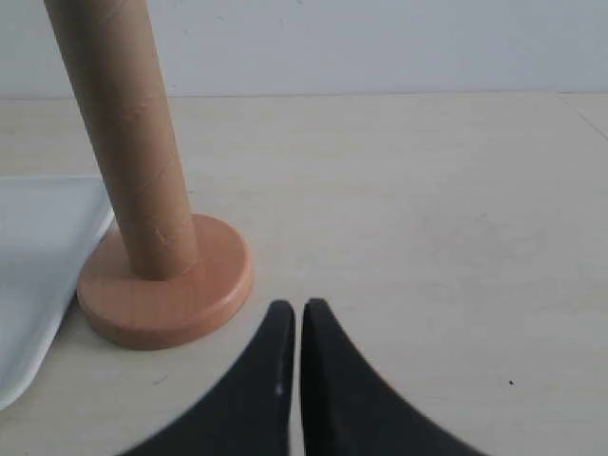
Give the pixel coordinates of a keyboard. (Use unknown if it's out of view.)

unknown

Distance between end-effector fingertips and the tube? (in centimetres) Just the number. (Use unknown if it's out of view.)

19.5

